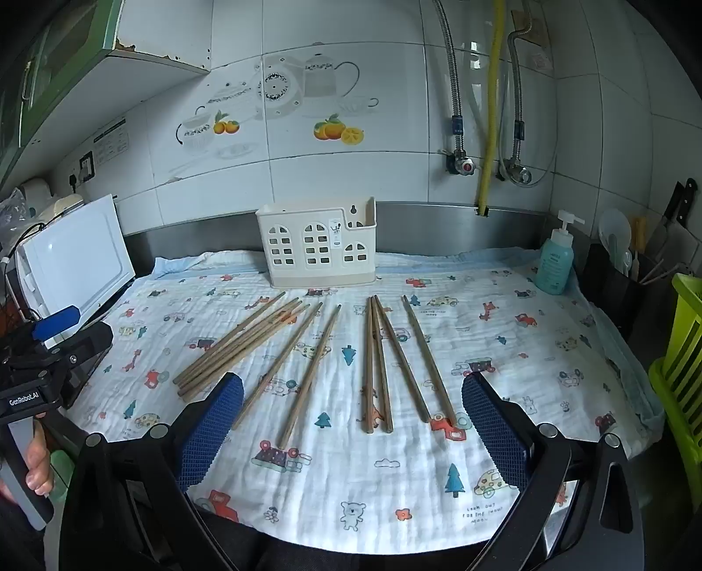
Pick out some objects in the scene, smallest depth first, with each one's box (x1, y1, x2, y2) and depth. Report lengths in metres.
- wooden chopstick: [374, 295, 430, 423]; 0.253 m
- wooden chopstick: [402, 295, 458, 427]; 0.283 m
- wooden chopstick: [277, 304, 341, 449]; 0.288 m
- wooden chopstick: [179, 298, 302, 388]; 0.318 m
- wooden chopstick: [178, 302, 301, 394]; 0.318 m
- wooden chopstick: [181, 304, 309, 402]; 0.336 m
- teal pump bottle: [535, 210, 584, 295]; 0.389 m
- white plastic basket: [256, 197, 376, 288]; 0.430 m

